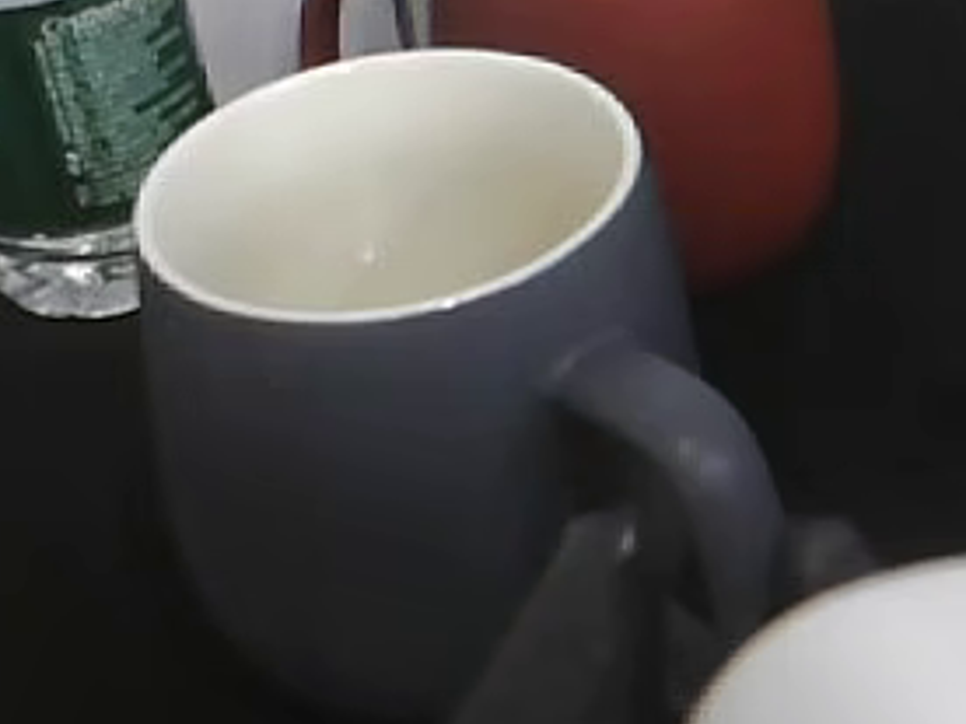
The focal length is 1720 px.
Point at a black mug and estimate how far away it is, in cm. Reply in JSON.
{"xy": [418, 348], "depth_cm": 23.8}
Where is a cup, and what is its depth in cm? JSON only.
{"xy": [698, 12], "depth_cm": 33.0}
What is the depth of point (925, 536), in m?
0.300
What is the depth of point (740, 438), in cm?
23.6
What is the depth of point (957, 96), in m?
0.424
